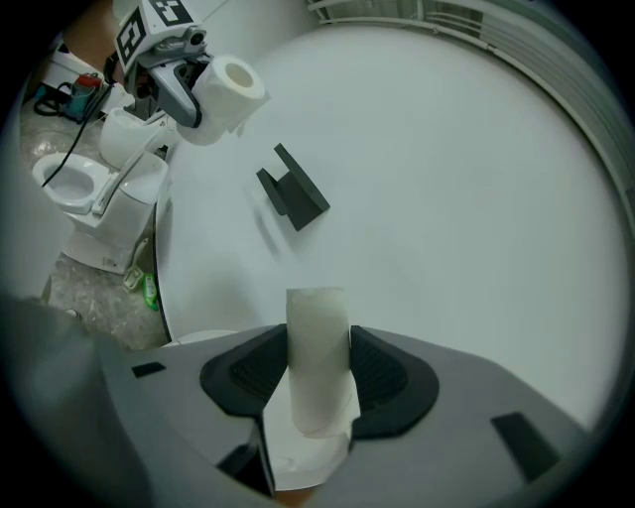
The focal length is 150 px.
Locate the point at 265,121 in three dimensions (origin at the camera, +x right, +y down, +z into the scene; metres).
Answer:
(-0.213, -0.526, 0.471)

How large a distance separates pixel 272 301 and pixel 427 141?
1.794 feet

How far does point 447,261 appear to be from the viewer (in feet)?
0.768

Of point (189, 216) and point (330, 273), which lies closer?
point (330, 273)

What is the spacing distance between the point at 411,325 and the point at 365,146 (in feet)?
1.365

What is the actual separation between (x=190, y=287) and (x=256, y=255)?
15.50 inches

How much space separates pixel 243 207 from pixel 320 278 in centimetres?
32.5

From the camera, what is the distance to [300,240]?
34.5cm

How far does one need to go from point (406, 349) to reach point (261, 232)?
0.394m

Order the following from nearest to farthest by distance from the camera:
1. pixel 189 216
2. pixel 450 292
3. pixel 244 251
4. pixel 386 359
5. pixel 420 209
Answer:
pixel 386 359 < pixel 450 292 < pixel 420 209 < pixel 244 251 < pixel 189 216

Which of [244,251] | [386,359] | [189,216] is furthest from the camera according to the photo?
[189,216]

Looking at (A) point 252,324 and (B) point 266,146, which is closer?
(A) point 252,324

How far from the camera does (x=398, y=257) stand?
10.62 inches

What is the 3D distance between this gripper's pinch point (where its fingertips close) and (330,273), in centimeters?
20.7

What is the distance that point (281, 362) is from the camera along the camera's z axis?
0.311 feet

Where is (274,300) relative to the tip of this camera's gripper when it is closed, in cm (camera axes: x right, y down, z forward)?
(-9.9, 6.3, 23.7)

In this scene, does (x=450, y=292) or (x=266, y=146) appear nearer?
(x=450, y=292)

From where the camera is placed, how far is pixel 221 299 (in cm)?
40.7

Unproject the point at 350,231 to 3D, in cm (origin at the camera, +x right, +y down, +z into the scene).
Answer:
(6.8, -4.3, 30.9)

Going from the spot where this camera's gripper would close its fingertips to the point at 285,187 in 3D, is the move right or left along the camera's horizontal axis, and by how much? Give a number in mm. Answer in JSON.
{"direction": "left", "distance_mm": 82}

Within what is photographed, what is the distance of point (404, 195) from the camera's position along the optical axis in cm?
27.8

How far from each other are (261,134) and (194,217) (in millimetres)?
443

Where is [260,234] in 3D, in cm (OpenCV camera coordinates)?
(-15.6, -4.7, 38.7)

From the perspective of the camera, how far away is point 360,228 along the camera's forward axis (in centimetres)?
30.2

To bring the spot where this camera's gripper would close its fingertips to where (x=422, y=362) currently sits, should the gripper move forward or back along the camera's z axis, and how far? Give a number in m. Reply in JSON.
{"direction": "back", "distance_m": 0.056}

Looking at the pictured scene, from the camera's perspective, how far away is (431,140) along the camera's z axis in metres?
0.263

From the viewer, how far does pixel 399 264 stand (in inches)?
10.53
